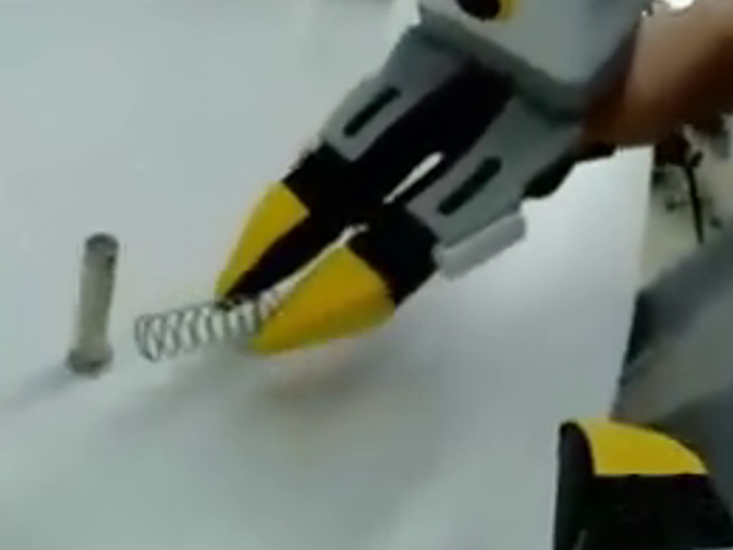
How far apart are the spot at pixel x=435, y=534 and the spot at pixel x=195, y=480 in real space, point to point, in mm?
86
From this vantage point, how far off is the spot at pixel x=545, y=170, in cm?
19.0
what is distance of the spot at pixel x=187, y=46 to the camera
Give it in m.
0.481
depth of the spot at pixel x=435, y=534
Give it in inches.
8.0
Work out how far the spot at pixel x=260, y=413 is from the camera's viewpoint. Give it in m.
0.221
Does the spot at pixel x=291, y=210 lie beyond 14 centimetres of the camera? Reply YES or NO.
YES
